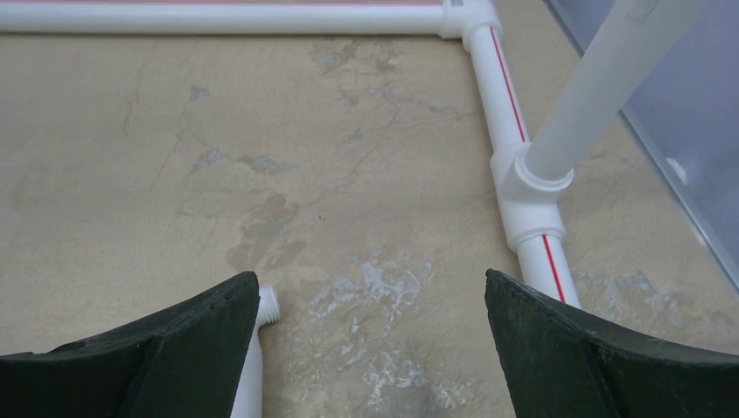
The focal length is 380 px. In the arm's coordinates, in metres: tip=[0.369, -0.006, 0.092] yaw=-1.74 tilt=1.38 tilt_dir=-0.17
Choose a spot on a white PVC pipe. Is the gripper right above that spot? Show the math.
White PVC pipe: at (645, 25)
Spot straight below the gripper: (370, 332)
Error right in the picture ≈ 0.096 m
Error up in the picture ≈ 0.069 m
Picture right, in the arm's axes = (cos(yaw), sin(yaw)) = (cos(-1.74), sin(-1.74)) = (-0.168, -0.986)
Picture up, in the arm's axes = (-sin(yaw), cos(yaw)) = (0.986, -0.168)
Move = error right · picture right + error up · picture up = 0.096 · (-0.168, -0.986) + 0.069 · (0.986, -0.168) = (0.052, -0.106) m
Goal = tip + move = (0.369, -0.006) + (0.052, -0.106) = (0.421, -0.112) m
Distance to move = √(0.052² + (-0.106)²) = 0.118 m
Lined up (within 0.02 m)? 0.118 ≥ 0.02, so no
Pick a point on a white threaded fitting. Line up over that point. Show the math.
White threaded fitting: at (267, 313)
Spot straight below the gripper: (370, 332)
Error right in the picture ≈ -0.054 m
Error up in the picture ≈ 0.005 m
Picture right, in the arm's axes = (cos(yaw), sin(yaw)) = (cos(-1.74), sin(-1.74)) = (-0.168, -0.986)
Picture up, in the arm's axes = (-sin(yaw), cos(yaw)) = (0.986, -0.168)
Move = error right · picture right + error up · picture up = -0.054 · (-0.168, -0.986) + 0.005 · (0.986, -0.168) = (0.014, 0.052) m
Goal = tip + move = (0.369, -0.006) + (0.014, 0.052) = (0.383, 0.046) m
Distance to move = √(0.014² + 0.052²) = 0.054 m
Lined up before moving (within 0.02 m)? 0.054 ≥ 0.02, so no
